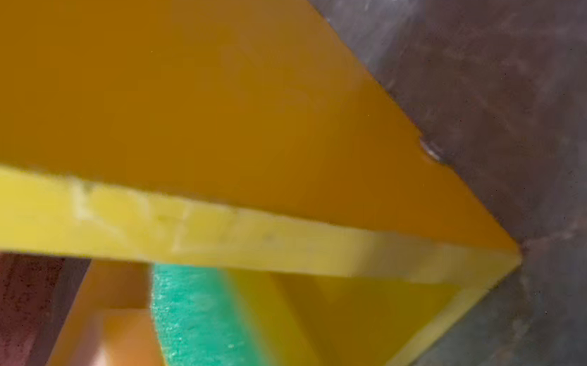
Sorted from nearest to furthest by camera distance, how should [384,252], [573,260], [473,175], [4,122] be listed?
[4,122] < [384,252] < [573,260] < [473,175]

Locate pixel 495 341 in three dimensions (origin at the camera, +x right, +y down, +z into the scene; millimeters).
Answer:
(50, 38, 120)

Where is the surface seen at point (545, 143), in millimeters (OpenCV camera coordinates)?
(61, -9, 118)

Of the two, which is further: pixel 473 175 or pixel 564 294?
pixel 473 175

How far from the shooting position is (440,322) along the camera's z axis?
0.405ft

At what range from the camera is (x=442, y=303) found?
0.119 m

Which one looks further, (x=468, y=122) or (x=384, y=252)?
(x=468, y=122)

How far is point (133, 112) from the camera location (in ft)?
0.219

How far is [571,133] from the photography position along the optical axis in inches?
4.50

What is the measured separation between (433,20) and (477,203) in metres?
0.057

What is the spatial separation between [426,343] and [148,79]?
0.099 meters

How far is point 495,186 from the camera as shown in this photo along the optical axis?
126 millimetres

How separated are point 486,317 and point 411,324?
0.062ft

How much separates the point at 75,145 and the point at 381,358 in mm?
104

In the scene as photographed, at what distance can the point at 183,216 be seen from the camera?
6.1 centimetres

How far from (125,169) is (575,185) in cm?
10.2

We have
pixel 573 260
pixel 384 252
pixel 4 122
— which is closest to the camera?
pixel 4 122

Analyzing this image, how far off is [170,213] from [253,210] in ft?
0.039

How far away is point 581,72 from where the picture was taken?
0.115m

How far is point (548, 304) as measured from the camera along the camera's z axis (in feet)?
0.367

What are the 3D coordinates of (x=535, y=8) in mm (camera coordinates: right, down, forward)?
(61, -41, 126)

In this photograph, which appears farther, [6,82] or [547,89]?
[547,89]

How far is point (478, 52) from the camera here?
0.136 meters
